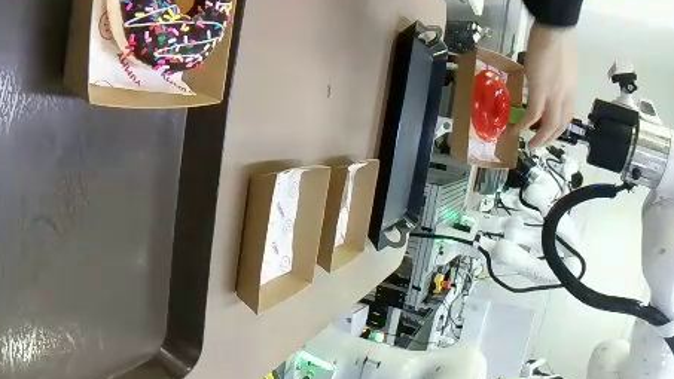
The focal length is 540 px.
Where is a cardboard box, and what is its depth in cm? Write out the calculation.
Location: (261, 292)
Edges: (272, 305), (290, 170)
Apparent span = sqrt((290 - 272)^2 + (305 - 170)^2) = 136 px
Physical span ≈ 14.7 cm
Depth = focal length * physical span / apparent span = 540 * 14.7 / 136 = 58.4 cm
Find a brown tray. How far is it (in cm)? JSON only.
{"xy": [39, 225], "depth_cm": 28.3}
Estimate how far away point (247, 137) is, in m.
0.485
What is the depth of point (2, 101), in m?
0.240
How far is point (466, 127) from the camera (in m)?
0.608
